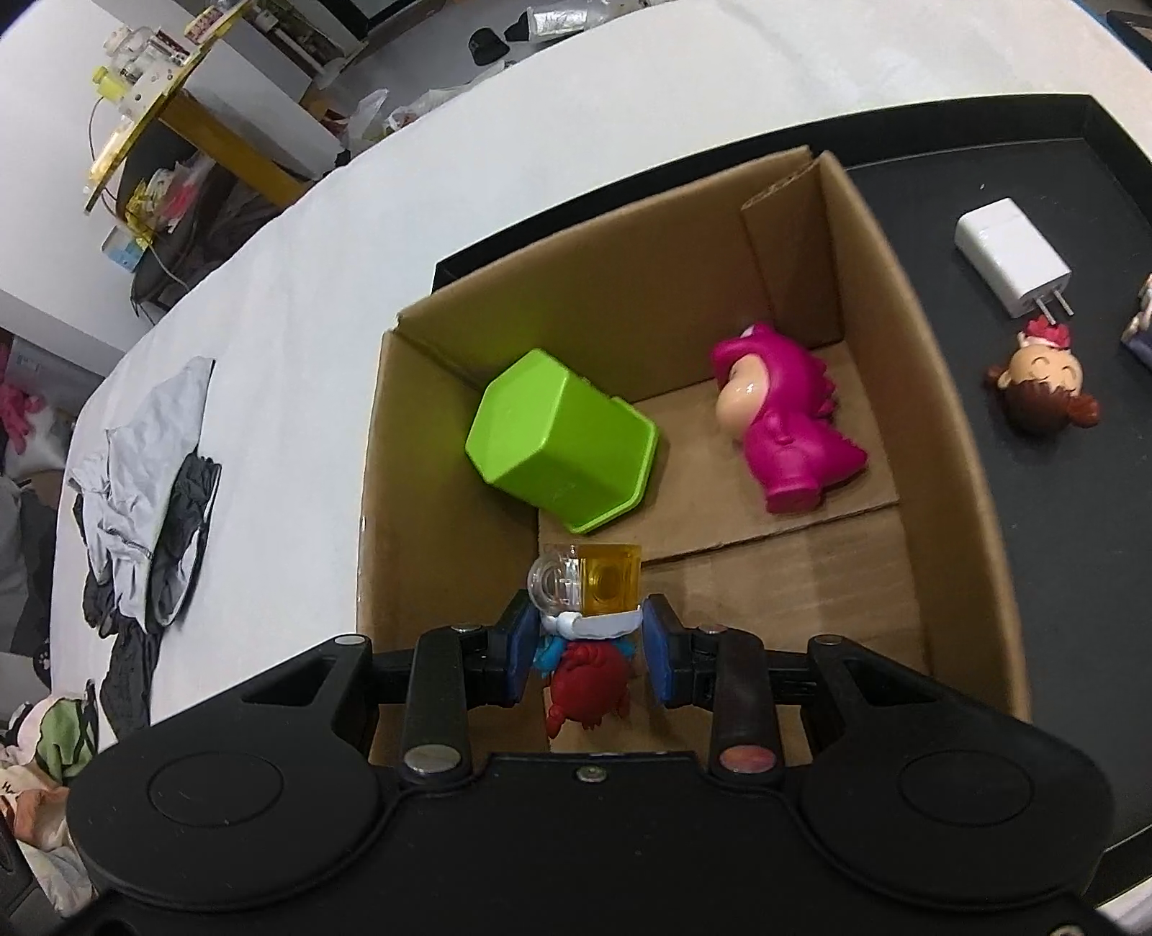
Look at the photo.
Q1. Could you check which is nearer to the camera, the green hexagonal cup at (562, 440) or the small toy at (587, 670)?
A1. small toy

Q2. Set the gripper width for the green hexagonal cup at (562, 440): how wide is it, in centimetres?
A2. 4.6

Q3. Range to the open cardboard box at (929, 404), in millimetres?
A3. 102

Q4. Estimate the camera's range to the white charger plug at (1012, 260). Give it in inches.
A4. 6.2

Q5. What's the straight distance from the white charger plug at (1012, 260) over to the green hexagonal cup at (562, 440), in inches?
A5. 7.9

